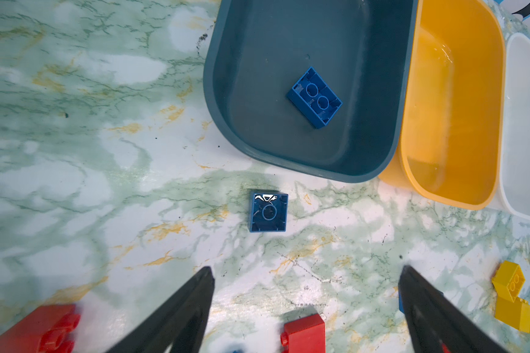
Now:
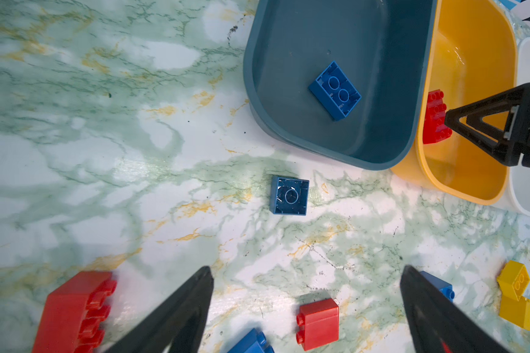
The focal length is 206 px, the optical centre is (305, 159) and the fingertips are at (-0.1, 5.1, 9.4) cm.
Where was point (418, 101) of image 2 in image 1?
[400, 107]
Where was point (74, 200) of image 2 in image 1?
[30, 230]
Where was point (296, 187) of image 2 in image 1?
[275, 202]
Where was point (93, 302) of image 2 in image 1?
[49, 343]
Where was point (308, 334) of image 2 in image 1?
out of view
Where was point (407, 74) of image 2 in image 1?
[388, 77]
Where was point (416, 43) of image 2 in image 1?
[397, 44]
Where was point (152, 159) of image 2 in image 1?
[116, 181]
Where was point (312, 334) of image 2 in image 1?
out of view
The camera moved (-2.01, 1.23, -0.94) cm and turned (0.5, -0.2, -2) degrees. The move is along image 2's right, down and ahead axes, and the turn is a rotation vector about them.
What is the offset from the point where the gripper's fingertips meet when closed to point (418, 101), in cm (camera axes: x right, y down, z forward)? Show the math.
Same point in image 1: (400, 107)
Lens distortion: small
With the camera's turn undone = (400, 107) rotated by (-0.5, 0.2, 2) degrees = (402, 112)
Shift in x = 402 - 418 = -16 px
Pixels from centre = 402 - 305 = 97 px
Depth = (focal length * move right - pixels from centre * move ahead) / shift = (206 * (-2.01) - 97 * (-0.94)) / (-16) = (-414.06 - (-91.18)) / (-16) = -322.88 / (-16) = 20.2 cm
Right of the camera: about 11.1 cm
Down from the camera: about -5.3 cm
Offset = (right, down, depth) - fingertips = (11.1, -5.3, 20.2) - (-0.1, 5.1, 9.4) = (11.2, -10.4, 10.8) cm
If I closed now, would that point be between the fingertips? no
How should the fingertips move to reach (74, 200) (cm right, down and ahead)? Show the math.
Same point in image 1: (30, 230)
Lens distortion: small
With the camera's turn undone = (30, 230) rotated by (-0.5, 0.2, 2) degrees = (29, 222)
Shift in x = 29 - 74 = -45 px
Pixels from centre = 29 - 305 = -276 px
Depth = (focal length * move right - pixels from centre * move ahead) / shift = (206 * (-2.01) - (-276) * (-0.94)) / (-45) = (-414.06 - 259.44) / (-45) = -673.5 / (-45) = 15.0 cm
Right of the camera: about -16.9 cm
Down from the camera: about 2.8 cm
Offset = (right, down, depth) - fingertips = (-16.9, 2.8, 15.0) - (-0.1, 5.1, 9.4) = (-16.8, -2.3, 5.6) cm
If I closed now, would that point be between the fingertips? no
